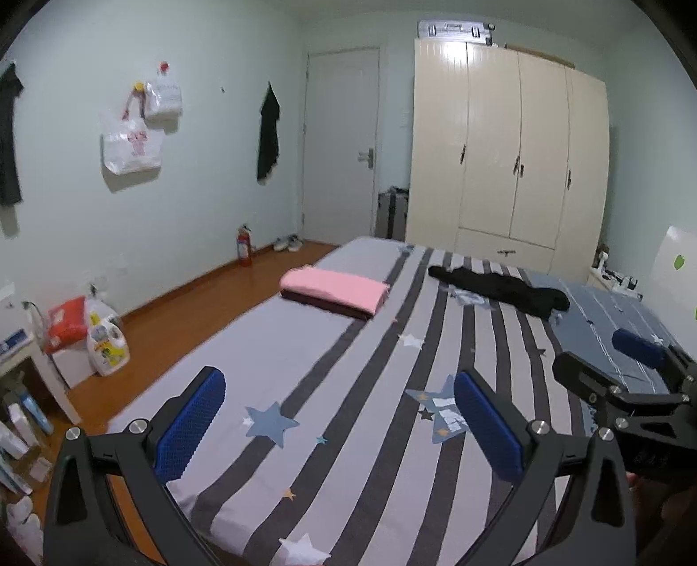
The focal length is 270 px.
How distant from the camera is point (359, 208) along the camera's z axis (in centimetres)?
261.5

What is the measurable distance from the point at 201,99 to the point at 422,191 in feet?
5.74

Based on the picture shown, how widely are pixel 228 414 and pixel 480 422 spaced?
1.484 ft

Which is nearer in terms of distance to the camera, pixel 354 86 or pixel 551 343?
pixel 551 343

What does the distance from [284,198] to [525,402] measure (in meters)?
2.65

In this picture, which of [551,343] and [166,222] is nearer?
[551,343]

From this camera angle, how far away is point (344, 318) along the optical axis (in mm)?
745

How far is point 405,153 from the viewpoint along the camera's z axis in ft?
7.40

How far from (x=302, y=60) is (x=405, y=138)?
4.770 ft

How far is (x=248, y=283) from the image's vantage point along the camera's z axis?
1965 millimetres

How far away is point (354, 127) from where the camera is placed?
2.33m

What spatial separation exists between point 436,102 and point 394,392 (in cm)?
191.3

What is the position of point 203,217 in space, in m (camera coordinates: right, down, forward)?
(-1.066, -0.489, 1.771)

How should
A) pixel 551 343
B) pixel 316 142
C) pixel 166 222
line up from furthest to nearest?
1. pixel 316 142
2. pixel 166 222
3. pixel 551 343

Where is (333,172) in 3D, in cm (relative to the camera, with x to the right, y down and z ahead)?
(-14.4, -111.0, 257.6)

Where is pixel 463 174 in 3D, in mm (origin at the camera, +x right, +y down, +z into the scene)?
(810, -764, 1693)

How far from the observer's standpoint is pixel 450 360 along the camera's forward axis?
23.08 inches

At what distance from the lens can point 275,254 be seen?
255.4cm

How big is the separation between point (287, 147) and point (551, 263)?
8.429 feet

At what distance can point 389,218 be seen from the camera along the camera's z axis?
2.13m

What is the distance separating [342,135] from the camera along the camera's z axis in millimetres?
2405

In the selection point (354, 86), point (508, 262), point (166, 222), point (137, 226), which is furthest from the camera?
point (354, 86)

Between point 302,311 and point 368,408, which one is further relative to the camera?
point 302,311
